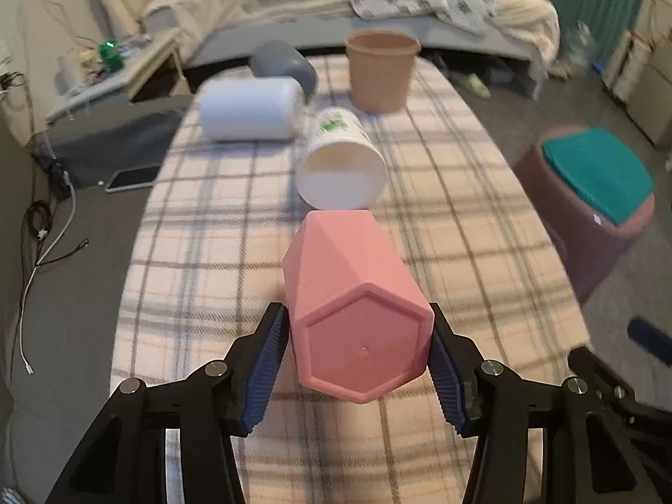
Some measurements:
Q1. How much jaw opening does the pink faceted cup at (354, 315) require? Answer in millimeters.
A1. roughly 45 mm

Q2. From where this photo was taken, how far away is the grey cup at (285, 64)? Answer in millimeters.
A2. roughly 324 mm

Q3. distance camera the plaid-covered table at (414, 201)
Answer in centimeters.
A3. roughly 27.5 cm

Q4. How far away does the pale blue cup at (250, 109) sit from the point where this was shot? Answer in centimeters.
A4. roughly 27.9 cm

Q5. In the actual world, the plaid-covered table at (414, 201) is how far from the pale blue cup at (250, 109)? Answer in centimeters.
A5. roughly 18.6 cm

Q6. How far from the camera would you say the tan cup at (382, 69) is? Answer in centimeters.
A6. roughly 30.9 cm

